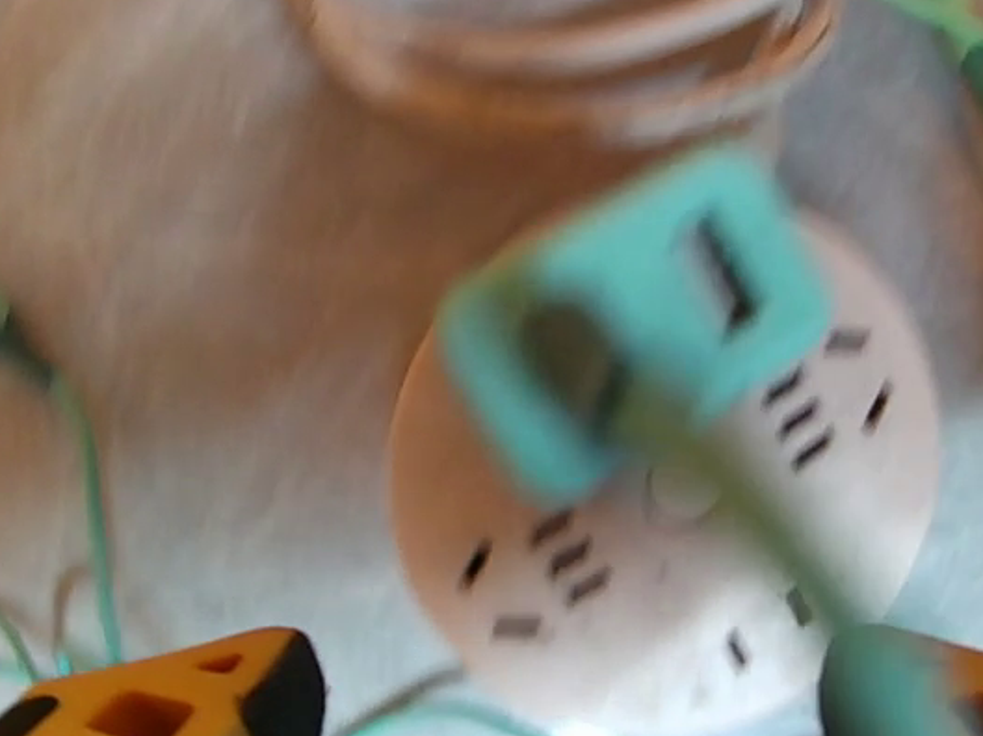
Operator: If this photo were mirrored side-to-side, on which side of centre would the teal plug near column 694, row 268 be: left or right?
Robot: Left
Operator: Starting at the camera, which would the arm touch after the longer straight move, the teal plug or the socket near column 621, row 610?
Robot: The socket
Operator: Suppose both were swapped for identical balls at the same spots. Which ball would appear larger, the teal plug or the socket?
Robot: The teal plug
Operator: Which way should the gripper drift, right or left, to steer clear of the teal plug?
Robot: Left
